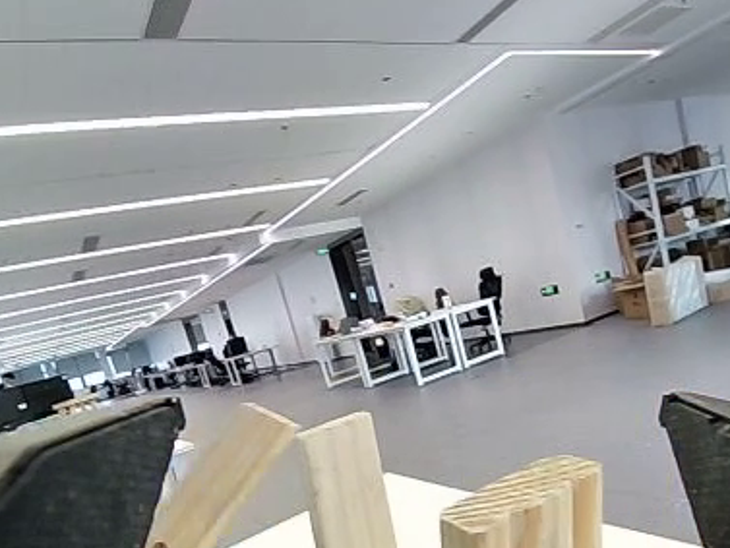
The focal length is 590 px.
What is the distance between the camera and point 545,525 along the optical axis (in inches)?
4.62

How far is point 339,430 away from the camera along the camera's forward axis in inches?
10.35

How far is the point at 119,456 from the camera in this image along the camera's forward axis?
7.9 centimetres

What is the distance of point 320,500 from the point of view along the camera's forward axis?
251 millimetres

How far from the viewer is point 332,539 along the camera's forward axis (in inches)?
9.73

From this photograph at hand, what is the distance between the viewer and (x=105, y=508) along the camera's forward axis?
0.075 metres

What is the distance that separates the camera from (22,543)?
61 millimetres

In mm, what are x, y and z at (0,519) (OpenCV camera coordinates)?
(-36, 25, 59)

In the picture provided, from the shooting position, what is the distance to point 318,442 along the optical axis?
10.15 inches

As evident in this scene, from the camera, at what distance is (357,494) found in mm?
257
